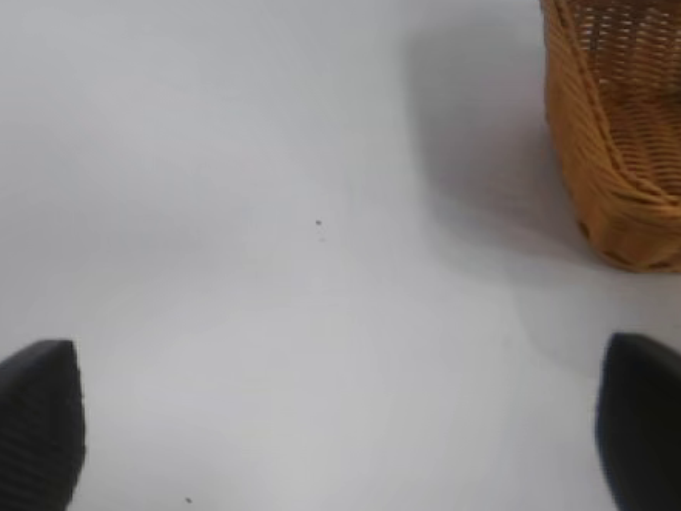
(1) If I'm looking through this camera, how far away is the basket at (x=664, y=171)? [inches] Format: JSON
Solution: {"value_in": 19.0}
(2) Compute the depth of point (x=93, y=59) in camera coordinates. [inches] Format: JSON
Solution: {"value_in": 20.6}
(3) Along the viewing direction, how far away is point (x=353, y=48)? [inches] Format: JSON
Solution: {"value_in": 21.8}
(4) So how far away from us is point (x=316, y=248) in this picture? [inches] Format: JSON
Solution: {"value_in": 17.6}
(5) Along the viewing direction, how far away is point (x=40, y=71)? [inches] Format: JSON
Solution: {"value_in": 20.2}
